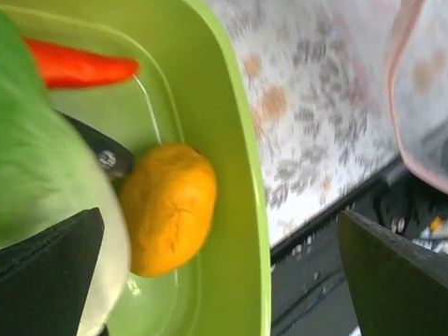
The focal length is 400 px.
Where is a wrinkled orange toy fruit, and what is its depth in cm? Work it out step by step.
Location: (167, 194)
Edges: (160, 146), (181, 265)
Size in pixels = √((181 - 160)² + (265 - 146)²) = 121 px
Actual size ≈ 7.7 cm
Depth = focal length × actual size / size in pixels = 400 × 7.7 / 121 = 25.5 cm
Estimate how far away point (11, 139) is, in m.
0.144
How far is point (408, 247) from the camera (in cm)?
10.5
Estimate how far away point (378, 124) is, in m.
0.429
